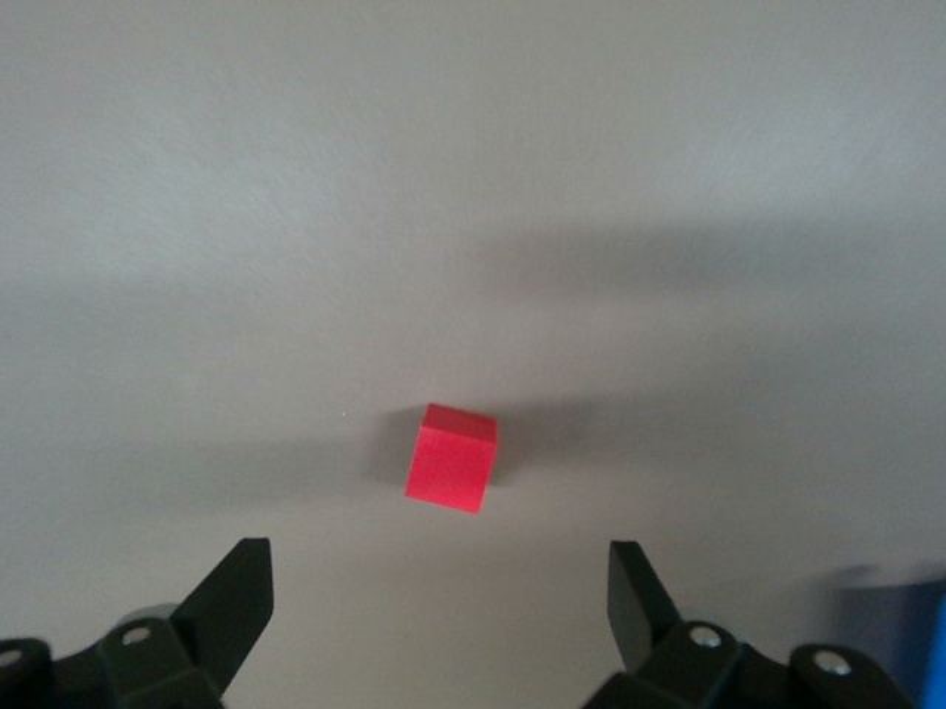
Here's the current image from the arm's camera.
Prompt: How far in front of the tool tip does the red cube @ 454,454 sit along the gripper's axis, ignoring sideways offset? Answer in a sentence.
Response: The forward distance from the fingertips along the approach axis to the red cube @ 454,454 is 3.6 inches.

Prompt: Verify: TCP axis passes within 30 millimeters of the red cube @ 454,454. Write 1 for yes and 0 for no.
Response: 1

